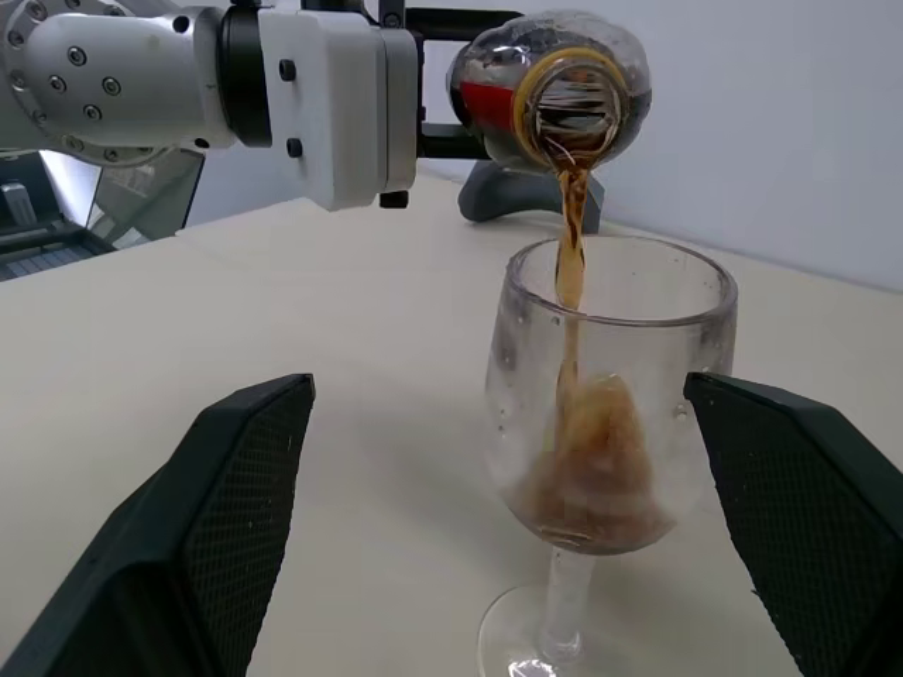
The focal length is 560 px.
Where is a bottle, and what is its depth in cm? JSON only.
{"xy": [550, 88], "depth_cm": 14.2}
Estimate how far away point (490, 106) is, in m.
0.16
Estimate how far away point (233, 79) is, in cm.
18.4
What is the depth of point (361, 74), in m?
0.14
